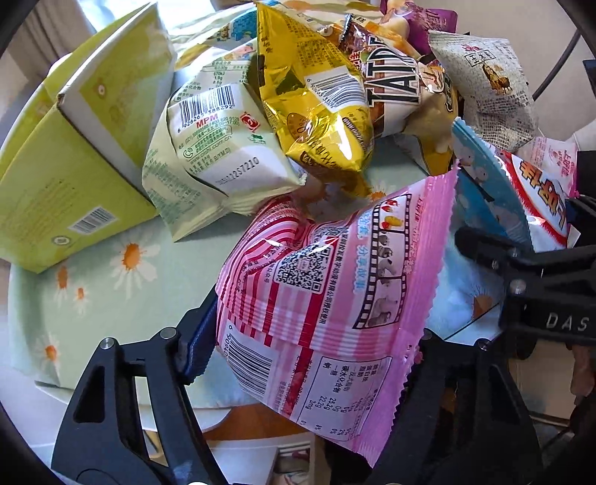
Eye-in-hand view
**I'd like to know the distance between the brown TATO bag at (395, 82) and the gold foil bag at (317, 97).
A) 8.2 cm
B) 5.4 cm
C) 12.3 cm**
B)

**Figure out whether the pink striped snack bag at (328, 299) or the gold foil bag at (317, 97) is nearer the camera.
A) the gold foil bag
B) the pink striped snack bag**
B)

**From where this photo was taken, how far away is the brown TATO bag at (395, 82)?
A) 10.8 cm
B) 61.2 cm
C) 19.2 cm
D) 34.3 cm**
A)

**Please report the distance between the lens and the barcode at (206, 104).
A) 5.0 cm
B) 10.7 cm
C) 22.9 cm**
B)

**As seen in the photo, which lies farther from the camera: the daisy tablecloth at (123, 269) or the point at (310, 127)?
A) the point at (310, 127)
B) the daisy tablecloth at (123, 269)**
B)

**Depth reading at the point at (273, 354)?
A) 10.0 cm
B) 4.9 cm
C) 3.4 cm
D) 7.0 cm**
D)

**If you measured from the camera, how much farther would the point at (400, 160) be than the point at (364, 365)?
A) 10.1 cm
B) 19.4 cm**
A)

